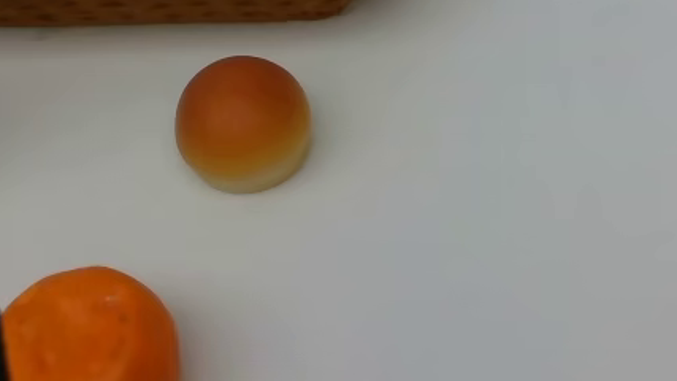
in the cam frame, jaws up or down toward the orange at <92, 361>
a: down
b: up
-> a
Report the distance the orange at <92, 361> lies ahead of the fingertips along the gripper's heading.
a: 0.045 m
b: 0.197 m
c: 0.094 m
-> b
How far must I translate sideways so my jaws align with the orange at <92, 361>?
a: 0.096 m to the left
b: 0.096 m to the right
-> a
